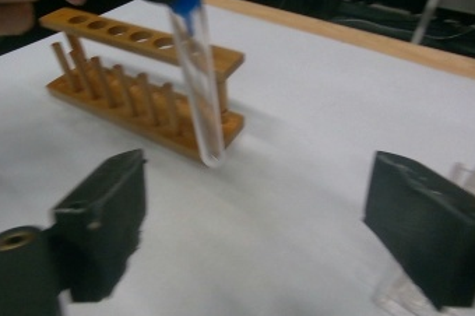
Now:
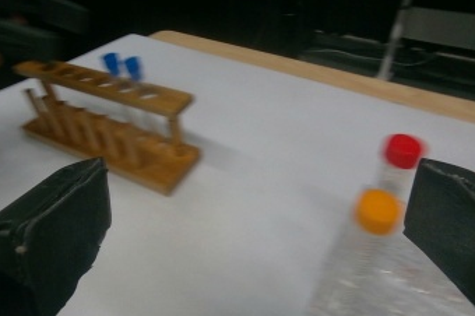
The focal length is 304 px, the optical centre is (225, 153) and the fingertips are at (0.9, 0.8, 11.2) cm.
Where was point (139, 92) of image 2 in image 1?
[182, 50]
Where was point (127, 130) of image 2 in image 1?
[166, 93]
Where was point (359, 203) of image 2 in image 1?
out of view
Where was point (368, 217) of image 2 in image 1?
out of view
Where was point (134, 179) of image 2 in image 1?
[173, 147]
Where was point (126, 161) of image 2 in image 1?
[163, 128]
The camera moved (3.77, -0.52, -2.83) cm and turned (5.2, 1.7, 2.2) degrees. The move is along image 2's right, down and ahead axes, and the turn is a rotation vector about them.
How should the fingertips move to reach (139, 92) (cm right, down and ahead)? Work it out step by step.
Same point in image 1: (182, 50)
Lens distortion: small
With the camera's turn undone = (182, 50) rotated by (-5.2, -1.7, -2.2) degrees = (171, 81)
Parallax in x = 171 - 139 = 32 px
Pixels from centre = 171 - 225 = -54 px
Depth = (focal length · move right - pixels from centre · move ahead) / parallax = (304 · 3.77 - (-54) · (-2.83)) / 32 = (1146.08 - 152.82) / 32 = 993.26 / 32 = 31.0 cm
Right of the camera = (x - centre x) · depth / focal length = (139 - 225) · 31.0 / 304 = -8.8 cm
Down from the camera = (y - centre y) · depth / focal length = (92 - 153) · 31.0 / 304 = -6.2 cm
From the fingertips = (right, down, depth) - fingertips = (-8.8, -6.2, 31.0) - (0.9, 0.8, 11.2) = (-9.7, -7.0, 19.8) cm
Between the fingers? no
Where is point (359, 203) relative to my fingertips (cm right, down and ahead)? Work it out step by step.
Same point in image 1: out of view, so can't triangulate
Depth by eye ≈ 15.0 cm
Right of the camera = (x - centre x) · depth / focal length = (359 - 225) · 15.0 / 304 = 6.6 cm
Down from the camera = (y - centre y) · depth / focal length = (203 - 153) · 15.0 / 304 = 2.5 cm
From the fingertips = (right, down, depth) - fingertips = (6.6, 2.5, 15.0) - (0.9, 0.8, 11.2) = (5.7, 1.7, 3.8) cm
Between the fingers? no
